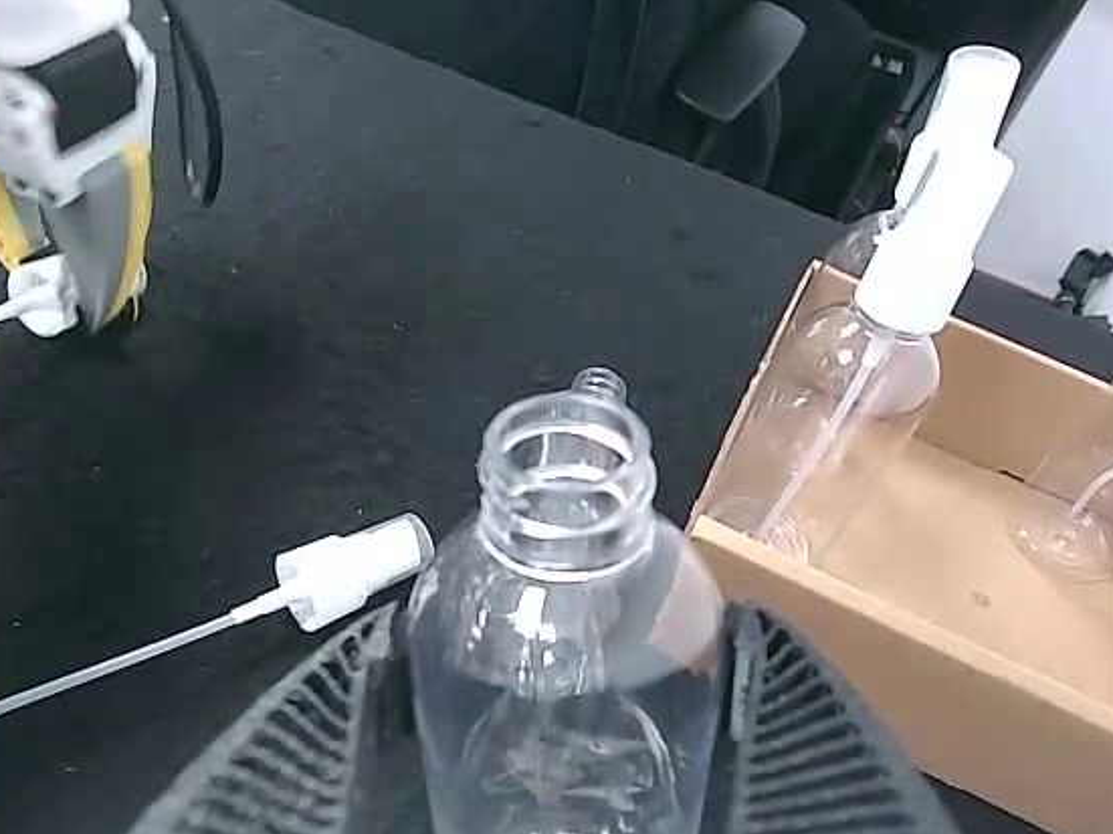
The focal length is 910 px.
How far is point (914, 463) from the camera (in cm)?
36.5
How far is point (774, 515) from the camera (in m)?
0.29
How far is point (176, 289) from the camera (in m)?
0.35
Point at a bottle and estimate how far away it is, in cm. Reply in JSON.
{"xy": [566, 612], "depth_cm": 10.9}
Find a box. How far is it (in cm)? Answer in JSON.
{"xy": [1033, 689], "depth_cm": 23.5}
